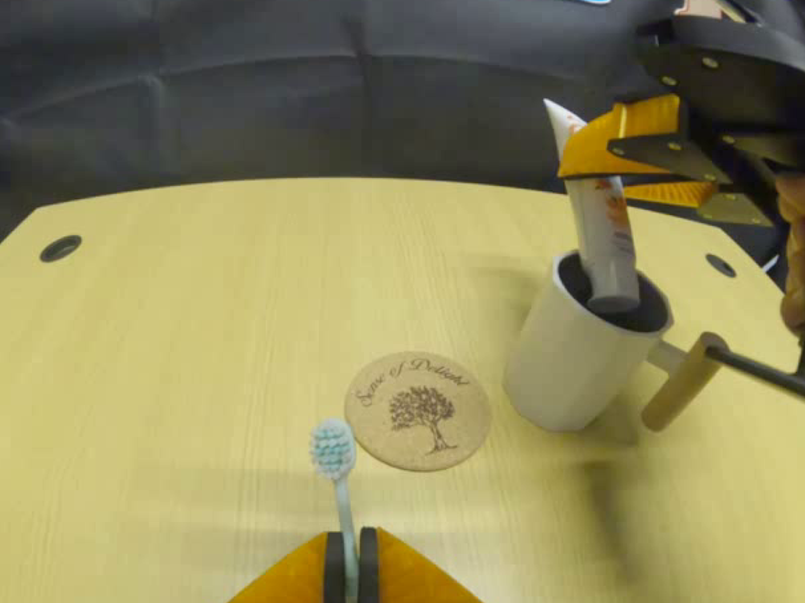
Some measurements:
Q: If the photo were read like a map with north at the top, which of the white cup or the white toothpaste tube would be further north?
A: the white toothpaste tube
Q: After a vertical flip of this frame, where would the white toothpaste tube appear: left or right?
A: right
Q: If the screen darkens row by row starting at the top, which of the white cup or the white toothpaste tube goes dark first?
A: the white toothpaste tube
